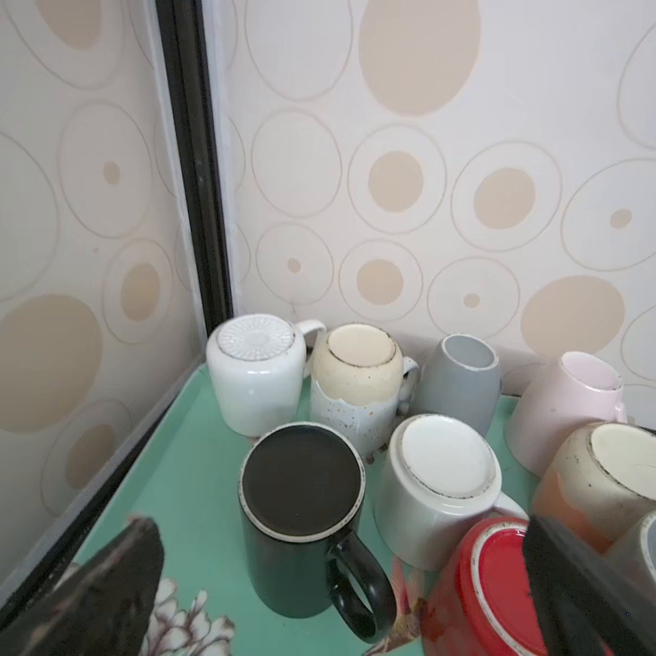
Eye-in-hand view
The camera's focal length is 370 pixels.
Question: In a Cartesian frame with y pointing up over the image, would subtracting the y of the grey mug at pixel (458, 388) from the y of the red mug at pixel (480, 616) give a positive or negative number? Answer in JSON.
Answer: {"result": "negative"}

Question: If the photo were flipped vertically, which side would the grey mug at pixel (458, 388) be on, right or left? Answer in JSON.
Answer: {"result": "right"}

Question: Someone faces the lens and wants the black mug at pixel (302, 479). Starting from the red mug at pixel (480, 616), which way should they reach, their right or left? Answer in JSON.
Answer: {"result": "right"}

Question: Which direction, right or left, is a sideways-moving arm going if it passes over the pink mug at pixel (575, 392) before the black mug at pixel (302, 479)? Answer in JSON.
Answer: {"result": "left"}

Question: As a diptych made by cutting this image in two, which panel shows the part of the teal flowered tray at pixel (211, 618), left or right? Answer in JSON.
Answer: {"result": "left"}

Question: Which side edge of the image, right or left, would the pink mug at pixel (575, 392) reach first if pushed sideways along the shortest route out? Answer in JSON.
Answer: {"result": "right"}

